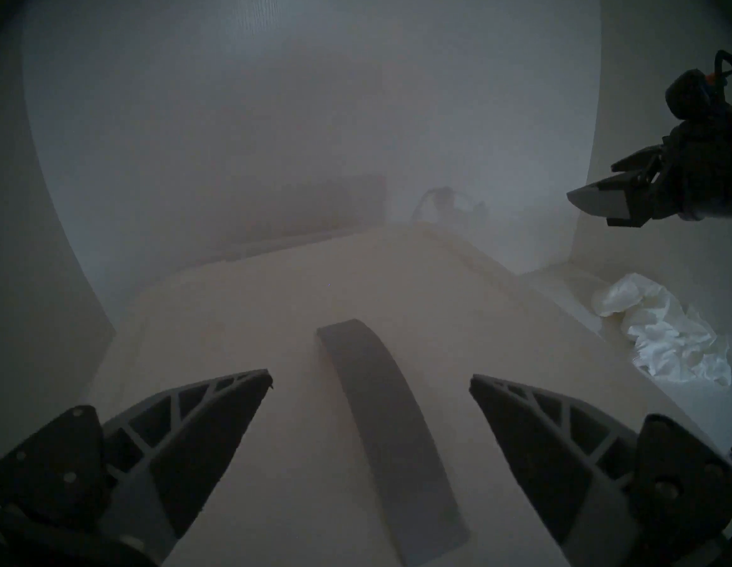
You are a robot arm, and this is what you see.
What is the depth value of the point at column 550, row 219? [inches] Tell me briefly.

25.4 in.

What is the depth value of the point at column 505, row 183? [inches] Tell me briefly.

22.2 in.

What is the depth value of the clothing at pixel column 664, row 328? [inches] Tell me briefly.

16.7 in.

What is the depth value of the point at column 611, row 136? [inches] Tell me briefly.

21.2 in.

